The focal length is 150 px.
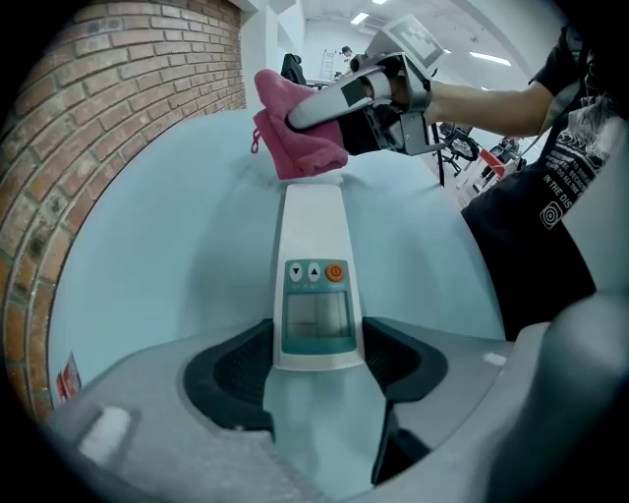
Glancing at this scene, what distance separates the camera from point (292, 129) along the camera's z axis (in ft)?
0.400

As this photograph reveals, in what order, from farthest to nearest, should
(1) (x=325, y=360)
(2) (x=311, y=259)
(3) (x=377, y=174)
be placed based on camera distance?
(3) (x=377, y=174) > (2) (x=311, y=259) > (1) (x=325, y=360)

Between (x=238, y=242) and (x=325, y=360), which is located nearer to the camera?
(x=325, y=360)

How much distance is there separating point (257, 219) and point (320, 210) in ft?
0.228

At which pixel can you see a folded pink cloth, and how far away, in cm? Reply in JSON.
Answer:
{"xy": [294, 137], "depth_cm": 12.4}

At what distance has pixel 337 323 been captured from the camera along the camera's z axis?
0.086 m

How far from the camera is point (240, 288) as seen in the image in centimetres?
11.1

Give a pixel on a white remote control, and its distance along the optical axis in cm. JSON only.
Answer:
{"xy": [313, 273], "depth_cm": 9.9}

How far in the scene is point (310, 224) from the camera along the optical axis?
0.115 metres

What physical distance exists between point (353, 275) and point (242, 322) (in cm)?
9.0

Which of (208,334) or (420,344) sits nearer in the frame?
(420,344)

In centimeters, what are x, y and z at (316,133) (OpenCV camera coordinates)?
(-0.3, -11.3, 12.6)

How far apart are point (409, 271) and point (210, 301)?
0.604ft

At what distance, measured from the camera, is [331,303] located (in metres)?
0.092

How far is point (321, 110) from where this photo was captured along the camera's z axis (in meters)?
0.108

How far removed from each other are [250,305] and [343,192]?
0.161 metres

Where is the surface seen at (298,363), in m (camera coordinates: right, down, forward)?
(-0.012, 0.067, 0.073)

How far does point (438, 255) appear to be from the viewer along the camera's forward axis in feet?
0.499

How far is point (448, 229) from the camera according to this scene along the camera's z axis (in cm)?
17.9
